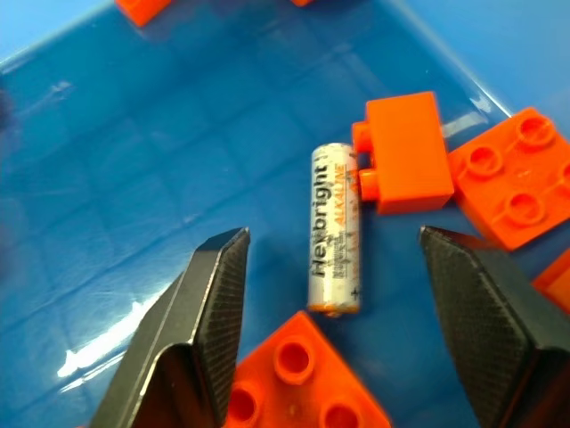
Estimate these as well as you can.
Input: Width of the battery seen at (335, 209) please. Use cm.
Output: 1.4 cm.
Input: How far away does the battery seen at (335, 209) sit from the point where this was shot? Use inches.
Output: 4.1 in.
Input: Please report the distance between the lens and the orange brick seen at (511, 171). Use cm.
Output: 10.0 cm.
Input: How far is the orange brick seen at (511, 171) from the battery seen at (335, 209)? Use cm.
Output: 5.1 cm.
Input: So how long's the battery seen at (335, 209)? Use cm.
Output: 5.2 cm.
